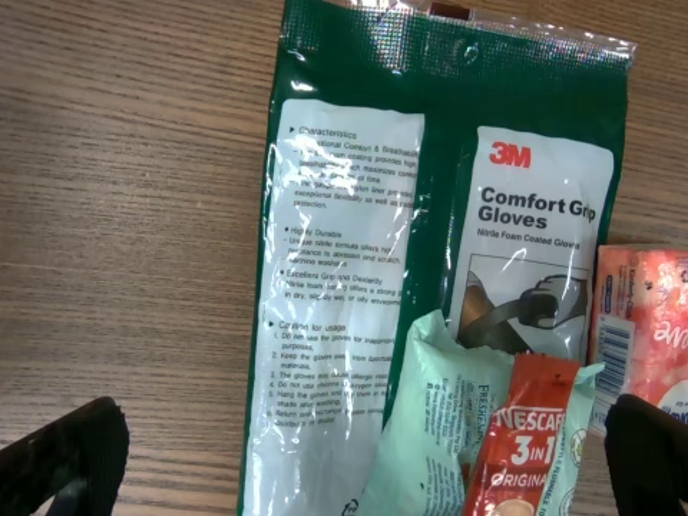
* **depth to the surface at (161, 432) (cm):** 18
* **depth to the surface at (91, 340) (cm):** 18
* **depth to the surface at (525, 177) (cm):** 17
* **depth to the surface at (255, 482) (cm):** 17
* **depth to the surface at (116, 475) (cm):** 9
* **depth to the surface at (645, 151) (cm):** 19
